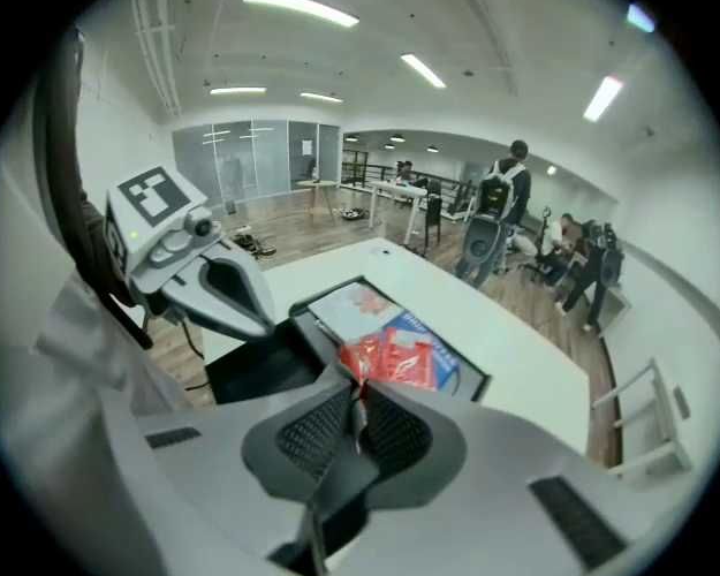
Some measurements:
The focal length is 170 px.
How far does the camera sit from the spot at pixel (x=402, y=184), in metres? Reply in plain English.
Answer:
Close to 2.28 meters.
Compute the depth of the spot at pixel (x=226, y=213) in camera coordinates. Answer in metres. Reply in plain English.
Answer:
Estimated at 3.29 meters.
Quick one: depth of the spot at pixel (x=396, y=331), in metres? Reply in plain English.
Answer:
The spot at pixel (x=396, y=331) sits about 0.19 meters away.
What's the distance between the spot at pixel (x=497, y=194) and the spot at pixel (x=402, y=184), in metres? Reply in plain English.
Answer:
Looks like 1.43 meters.
Find the distance between the spot at pixel (x=430, y=272) and the camera. Answer in metres. Reply in plain English.
Answer:
Close to 0.47 meters.
camera to the spot at pixel (x=317, y=217) distance pls
Answer in metres. Reply in plain English.
Answer:
About 3.06 meters from the camera.
I want to know how far the spot at pixel (x=421, y=222) is from the spot at pixel (x=396, y=331). Answer in metres. Reply in plain English.
Answer:
Close to 3.56 meters.
Estimate depth: the spot at pixel (x=421, y=222). Answer in metres. Reply in plain English.
Answer:
3.27 meters from the camera.
